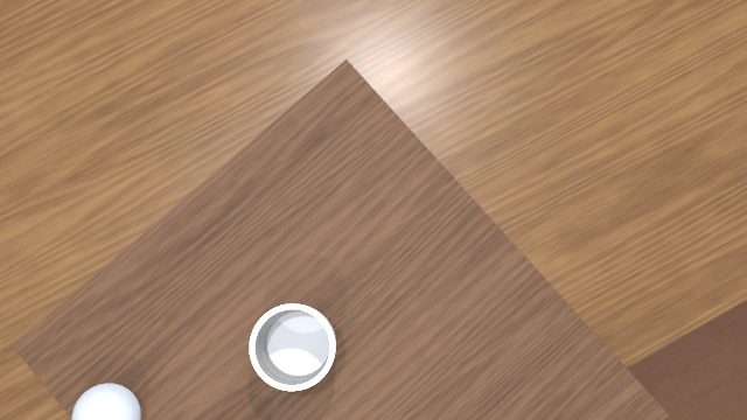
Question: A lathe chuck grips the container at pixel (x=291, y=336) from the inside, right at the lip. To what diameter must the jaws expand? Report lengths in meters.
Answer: 0.058 m

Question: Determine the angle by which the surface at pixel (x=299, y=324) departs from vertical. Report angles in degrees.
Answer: 90 degrees

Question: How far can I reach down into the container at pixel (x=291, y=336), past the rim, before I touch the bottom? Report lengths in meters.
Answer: 0.055 m

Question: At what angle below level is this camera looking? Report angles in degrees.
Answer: 83 degrees

